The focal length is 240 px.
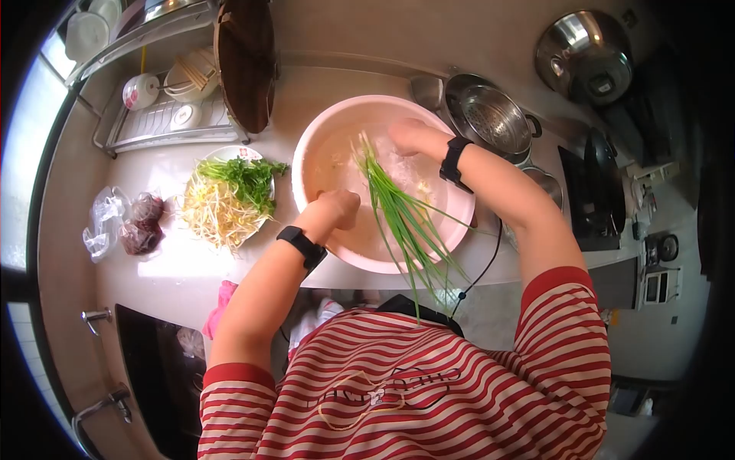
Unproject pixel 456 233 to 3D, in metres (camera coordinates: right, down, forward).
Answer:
(0.177, 0.023, 0.399)

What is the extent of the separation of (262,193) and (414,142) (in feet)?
0.936

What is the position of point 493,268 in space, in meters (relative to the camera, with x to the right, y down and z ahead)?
(0.341, 0.120, 0.515)

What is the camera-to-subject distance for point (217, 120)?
18.36 inches

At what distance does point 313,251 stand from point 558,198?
0.696 meters

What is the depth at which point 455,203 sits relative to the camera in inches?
17.71

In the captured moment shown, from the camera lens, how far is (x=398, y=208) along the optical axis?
0.421 metres

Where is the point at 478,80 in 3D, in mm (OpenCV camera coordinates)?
(377, -437, 571)

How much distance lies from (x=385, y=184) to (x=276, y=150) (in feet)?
0.879

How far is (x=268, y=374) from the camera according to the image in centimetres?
20.2

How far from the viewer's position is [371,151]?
1.575 feet

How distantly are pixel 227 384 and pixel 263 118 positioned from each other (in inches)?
18.68

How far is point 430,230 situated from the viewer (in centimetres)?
39.4

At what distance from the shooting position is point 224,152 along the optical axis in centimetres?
44.9

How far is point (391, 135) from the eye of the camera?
0.409 metres

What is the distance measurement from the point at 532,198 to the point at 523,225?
35mm

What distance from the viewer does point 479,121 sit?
0.613m
